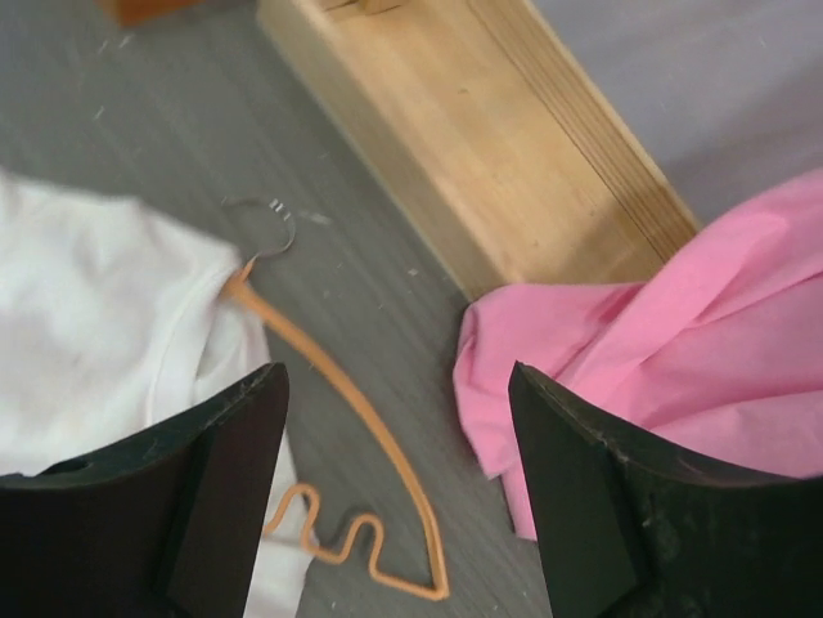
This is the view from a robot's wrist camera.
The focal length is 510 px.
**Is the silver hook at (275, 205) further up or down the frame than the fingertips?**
up

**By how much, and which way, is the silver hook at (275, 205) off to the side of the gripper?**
left 9.3 centimeters

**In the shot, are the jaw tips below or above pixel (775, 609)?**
above

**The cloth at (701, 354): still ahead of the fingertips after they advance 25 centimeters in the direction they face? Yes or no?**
no

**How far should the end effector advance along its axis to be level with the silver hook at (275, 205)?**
21.8 centimeters

